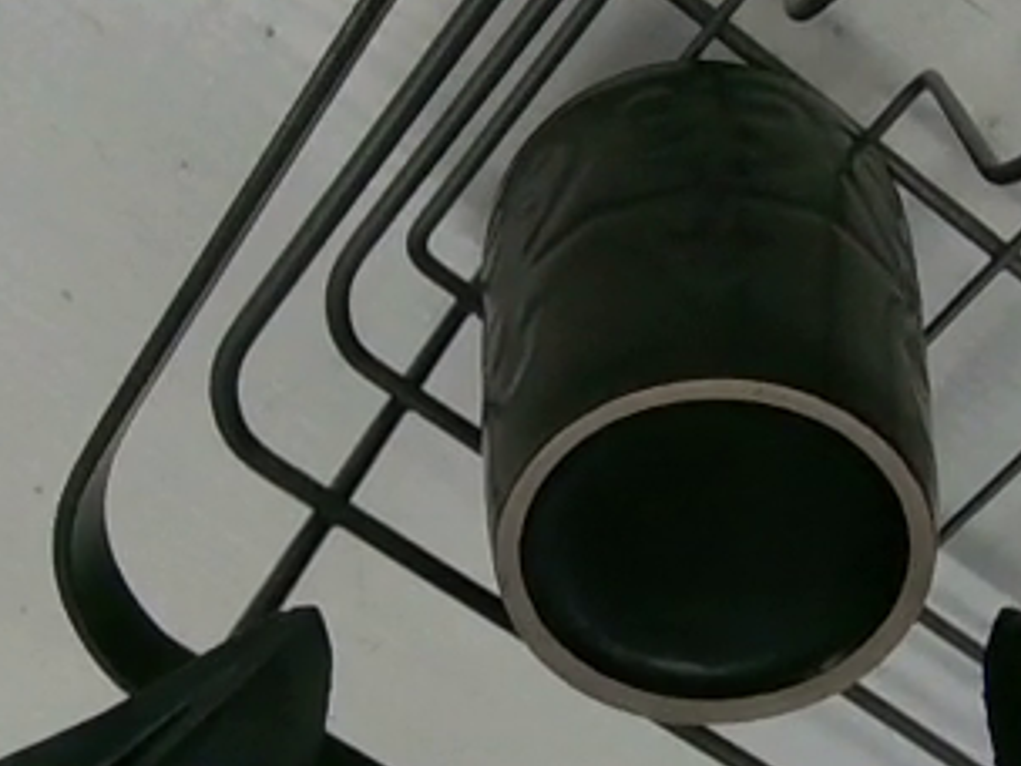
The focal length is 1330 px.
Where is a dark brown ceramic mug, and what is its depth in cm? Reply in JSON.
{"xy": [706, 354], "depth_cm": 14.1}
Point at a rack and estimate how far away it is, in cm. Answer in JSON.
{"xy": [431, 146], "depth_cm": 23.0}
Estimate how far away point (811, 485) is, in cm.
14.6
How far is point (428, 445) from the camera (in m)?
0.262
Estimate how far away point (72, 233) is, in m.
0.243
